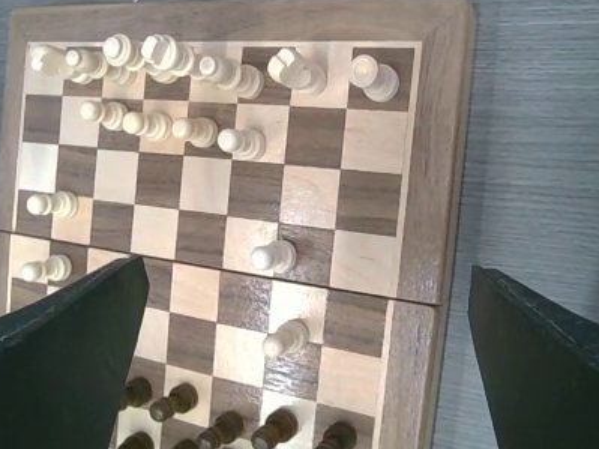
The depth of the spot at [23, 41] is 14.5 in.
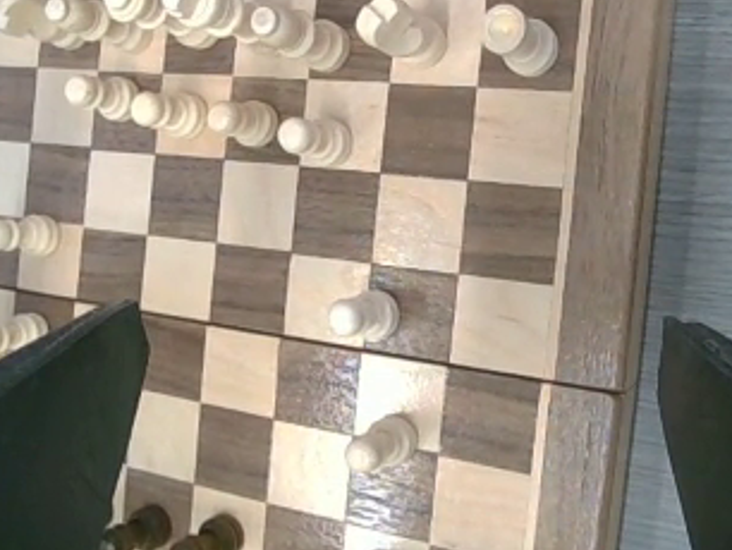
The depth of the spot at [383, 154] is 12.0 in.
